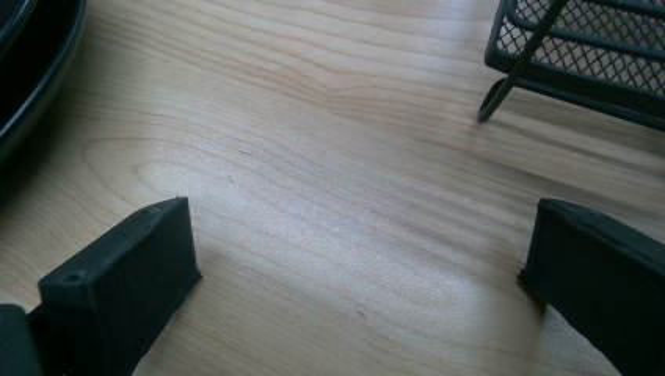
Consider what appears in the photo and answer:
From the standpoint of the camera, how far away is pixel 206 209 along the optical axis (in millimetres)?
105

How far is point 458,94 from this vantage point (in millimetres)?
125

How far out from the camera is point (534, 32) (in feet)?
0.26

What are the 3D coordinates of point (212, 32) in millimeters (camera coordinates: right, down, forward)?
(-49, -65, 140)

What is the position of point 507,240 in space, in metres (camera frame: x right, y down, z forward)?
(0.052, 0.016, 0.100)

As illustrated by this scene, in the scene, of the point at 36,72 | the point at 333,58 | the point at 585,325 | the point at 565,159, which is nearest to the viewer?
the point at 585,325

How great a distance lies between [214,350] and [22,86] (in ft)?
0.28

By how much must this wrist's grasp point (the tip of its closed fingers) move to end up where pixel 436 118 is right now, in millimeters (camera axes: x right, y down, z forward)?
(28, -31, 8)

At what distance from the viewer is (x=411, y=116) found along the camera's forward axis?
4.74 inches

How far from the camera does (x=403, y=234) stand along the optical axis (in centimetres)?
10.1

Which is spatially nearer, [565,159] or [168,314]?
[168,314]

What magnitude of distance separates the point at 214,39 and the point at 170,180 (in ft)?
0.21

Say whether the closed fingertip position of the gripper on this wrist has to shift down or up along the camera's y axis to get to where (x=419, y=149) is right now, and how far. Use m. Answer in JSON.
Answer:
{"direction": "up", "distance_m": 0.019}

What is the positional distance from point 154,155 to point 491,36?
4.33 inches

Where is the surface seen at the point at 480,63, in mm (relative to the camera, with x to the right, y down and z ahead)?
(58, -48, 132)

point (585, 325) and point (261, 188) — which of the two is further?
point (261, 188)

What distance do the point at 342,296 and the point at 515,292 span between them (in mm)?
48

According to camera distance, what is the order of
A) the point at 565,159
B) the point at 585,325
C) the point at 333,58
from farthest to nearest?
the point at 333,58 > the point at 565,159 > the point at 585,325

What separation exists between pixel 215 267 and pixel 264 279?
0.57 inches

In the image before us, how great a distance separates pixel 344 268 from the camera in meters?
0.10

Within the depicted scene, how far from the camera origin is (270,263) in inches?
3.82

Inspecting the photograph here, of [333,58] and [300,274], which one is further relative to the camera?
[333,58]

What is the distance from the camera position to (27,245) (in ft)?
0.33

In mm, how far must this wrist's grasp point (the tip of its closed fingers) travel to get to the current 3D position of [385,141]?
24

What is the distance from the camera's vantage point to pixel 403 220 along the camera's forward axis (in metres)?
0.10

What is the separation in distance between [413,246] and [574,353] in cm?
4.8

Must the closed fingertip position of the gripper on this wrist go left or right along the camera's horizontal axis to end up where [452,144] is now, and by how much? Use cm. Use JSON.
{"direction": "right", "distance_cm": 3.2}
